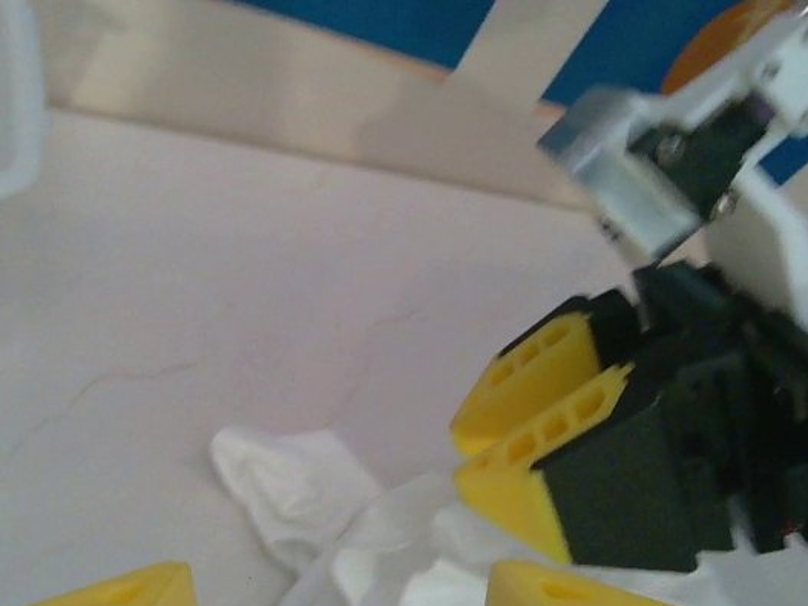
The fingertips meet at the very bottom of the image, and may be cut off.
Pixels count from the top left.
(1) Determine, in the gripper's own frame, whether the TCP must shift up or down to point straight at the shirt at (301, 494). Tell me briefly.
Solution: It's down in the gripper's frame.
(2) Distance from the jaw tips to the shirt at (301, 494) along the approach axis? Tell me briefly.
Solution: Roughly 22.1 centimetres.
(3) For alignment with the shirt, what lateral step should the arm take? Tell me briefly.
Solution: About 2.1 centimetres left, I think.
